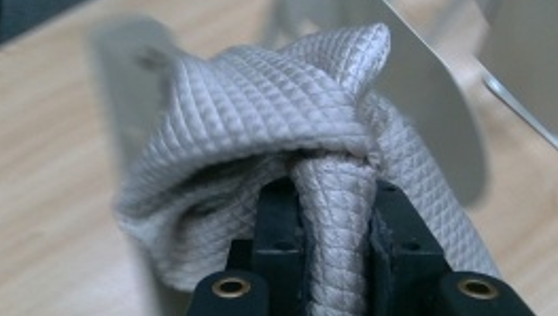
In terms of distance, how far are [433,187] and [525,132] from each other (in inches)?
8.18

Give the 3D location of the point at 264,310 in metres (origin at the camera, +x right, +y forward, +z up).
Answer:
(-0.002, 0.066, -0.022)

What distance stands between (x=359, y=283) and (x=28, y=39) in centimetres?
40.3

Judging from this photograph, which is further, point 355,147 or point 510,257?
point 510,257

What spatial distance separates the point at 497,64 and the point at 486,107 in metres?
0.029

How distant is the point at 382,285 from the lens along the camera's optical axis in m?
0.079

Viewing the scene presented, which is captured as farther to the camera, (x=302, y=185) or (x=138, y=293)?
(x=138, y=293)

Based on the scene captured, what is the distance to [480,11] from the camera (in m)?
0.338

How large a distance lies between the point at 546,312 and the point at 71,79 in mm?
368

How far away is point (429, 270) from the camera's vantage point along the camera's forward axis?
0.248ft

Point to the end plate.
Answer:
(425, 94)

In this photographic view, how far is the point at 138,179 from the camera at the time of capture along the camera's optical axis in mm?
115

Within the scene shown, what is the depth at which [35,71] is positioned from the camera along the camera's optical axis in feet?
1.244

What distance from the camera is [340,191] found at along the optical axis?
9.3cm

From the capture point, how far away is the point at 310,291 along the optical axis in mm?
86

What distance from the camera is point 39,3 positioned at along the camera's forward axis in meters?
1.391

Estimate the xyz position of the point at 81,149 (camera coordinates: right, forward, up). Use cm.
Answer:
(-14.4, 33.9, 0.6)

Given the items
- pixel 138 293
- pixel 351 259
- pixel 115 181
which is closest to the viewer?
pixel 351 259
